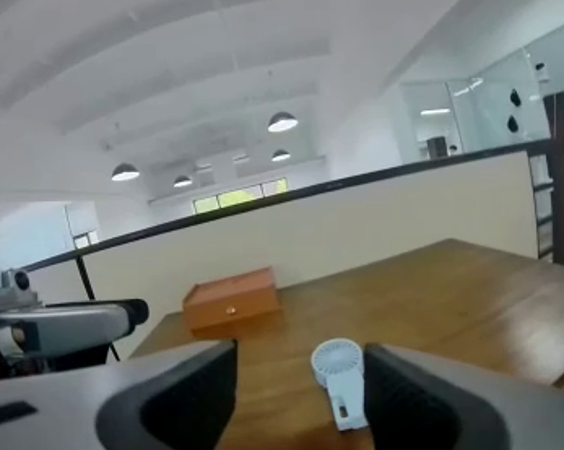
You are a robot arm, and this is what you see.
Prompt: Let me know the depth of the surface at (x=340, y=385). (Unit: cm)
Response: The surface at (x=340, y=385) sits about 26.7 cm away.

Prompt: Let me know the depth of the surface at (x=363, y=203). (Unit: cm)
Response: The surface at (x=363, y=203) sits about 73.5 cm away.

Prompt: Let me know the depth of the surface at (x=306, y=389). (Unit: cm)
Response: The surface at (x=306, y=389) sits about 31.4 cm away.

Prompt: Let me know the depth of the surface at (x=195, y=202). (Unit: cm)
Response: The surface at (x=195, y=202) sits about 579.6 cm away.

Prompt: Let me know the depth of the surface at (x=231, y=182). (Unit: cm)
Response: The surface at (x=231, y=182) sits about 575.4 cm away.

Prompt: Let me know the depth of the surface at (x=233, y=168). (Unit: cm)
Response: The surface at (x=233, y=168) sits about 572.2 cm away.

